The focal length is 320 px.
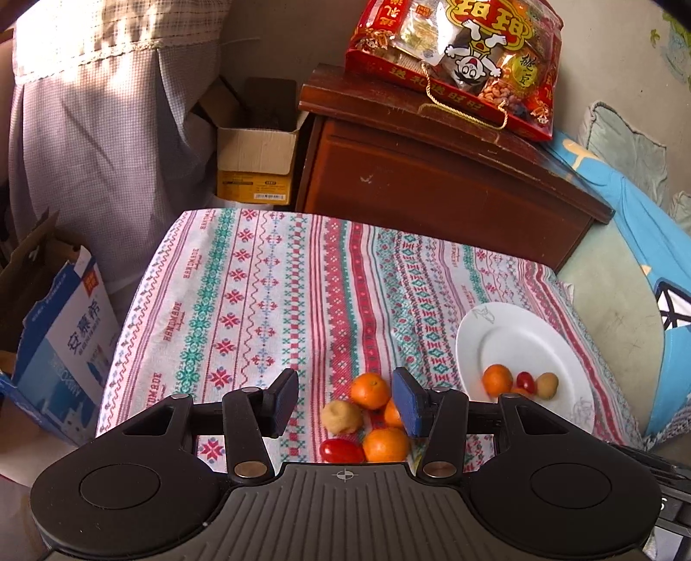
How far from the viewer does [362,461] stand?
0.20 metres

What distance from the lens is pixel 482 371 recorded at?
0.29 meters

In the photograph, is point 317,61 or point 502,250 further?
point 317,61

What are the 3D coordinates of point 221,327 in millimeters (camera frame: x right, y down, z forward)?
(-106, 24, 256)

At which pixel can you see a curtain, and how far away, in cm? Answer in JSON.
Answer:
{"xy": [99, 129], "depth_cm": 28.9}

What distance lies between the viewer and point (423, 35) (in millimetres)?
377

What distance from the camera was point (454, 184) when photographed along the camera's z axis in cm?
36.7

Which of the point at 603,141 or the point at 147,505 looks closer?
the point at 147,505

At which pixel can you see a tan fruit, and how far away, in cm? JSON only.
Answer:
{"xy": [340, 416], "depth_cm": 21.0}

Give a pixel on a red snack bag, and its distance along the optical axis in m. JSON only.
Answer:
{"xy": [457, 60], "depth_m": 0.393}

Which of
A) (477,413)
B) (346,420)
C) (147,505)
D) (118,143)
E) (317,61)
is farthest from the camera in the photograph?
(317,61)

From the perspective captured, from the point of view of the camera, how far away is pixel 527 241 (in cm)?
43.2

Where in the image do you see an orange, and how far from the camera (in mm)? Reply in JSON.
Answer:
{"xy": [369, 389], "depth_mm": 231}

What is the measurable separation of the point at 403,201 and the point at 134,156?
1.214ft

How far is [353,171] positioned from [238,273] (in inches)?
6.92

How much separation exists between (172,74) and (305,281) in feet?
1.08

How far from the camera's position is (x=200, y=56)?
33.8cm

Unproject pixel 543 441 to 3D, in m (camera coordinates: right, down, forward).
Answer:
(0.047, 0.034, 0.061)

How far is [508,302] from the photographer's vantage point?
393 millimetres

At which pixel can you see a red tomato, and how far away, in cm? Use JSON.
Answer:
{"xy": [340, 450], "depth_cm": 20.0}

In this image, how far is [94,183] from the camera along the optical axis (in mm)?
334

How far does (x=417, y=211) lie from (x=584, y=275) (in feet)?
1.04

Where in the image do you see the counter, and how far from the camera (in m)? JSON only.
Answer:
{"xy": [258, 302], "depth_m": 0.288}
